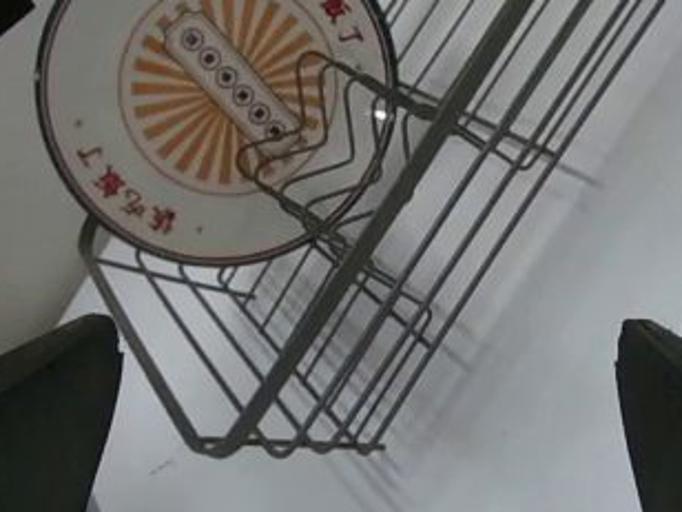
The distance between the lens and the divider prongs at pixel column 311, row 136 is 46.3 cm.
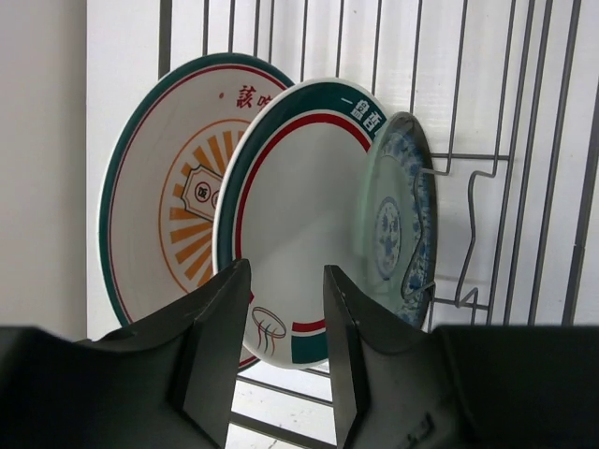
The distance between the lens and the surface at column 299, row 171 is 21.9 cm.
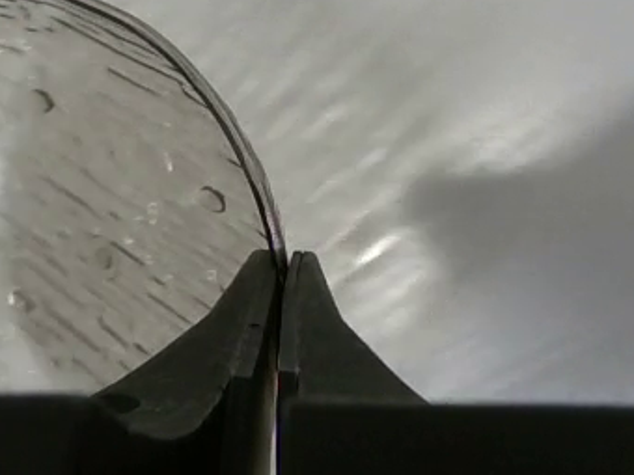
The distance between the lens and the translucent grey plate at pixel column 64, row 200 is 18.7 cm.
